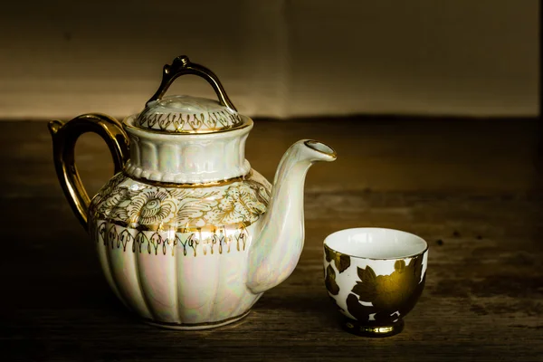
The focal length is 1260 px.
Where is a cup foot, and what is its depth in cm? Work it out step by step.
Pixel: (373, 328)
Endpoints: (343, 327), (403, 329)
Size in pixels = √((403 − 343)² + (329 − 327)²) = 60 px
Physical size ≈ 4.4 cm
Depth = focal length × physical size ÷ size in pixels = 1260 × 4.4 ÷ 60 = 92.4 cm
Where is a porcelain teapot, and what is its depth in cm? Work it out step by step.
Pixel: (187, 205)
Endpoints: (95, 113), (261, 295)
Size in pixels = √((261 − 95)² + (295 − 113)²) = 246 px
Physical size ≈ 18.0 cm
Depth = focal length × physical size ÷ size in pixels = 1260 × 18.0 ÷ 246 = 92.2 cm
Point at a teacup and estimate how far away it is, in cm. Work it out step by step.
Pixel: (375, 277)
Endpoints: (372, 228), (378, 336)
Size in pixels = √((378 − 372)² + (336 − 228)²) = 108 px
Physical size ≈ 7.9 cm
Depth = focal length × physical size ÷ size in pixels = 1260 × 7.9 ÷ 108 = 92.2 cm
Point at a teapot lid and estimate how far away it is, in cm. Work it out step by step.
Pixel: (188, 105)
Endpoints: (146, 103), (234, 108)
Size in pixels = √((234 − 146)² + (108 − 103)²) = 88 px
Physical size ≈ 6.5 cm
Depth = focal length × physical size ÷ size in pixels = 1260 × 6.5 ÷ 88 = 93.1 cm
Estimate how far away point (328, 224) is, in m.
1.245
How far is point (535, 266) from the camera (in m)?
1.097
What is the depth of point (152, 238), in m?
0.901
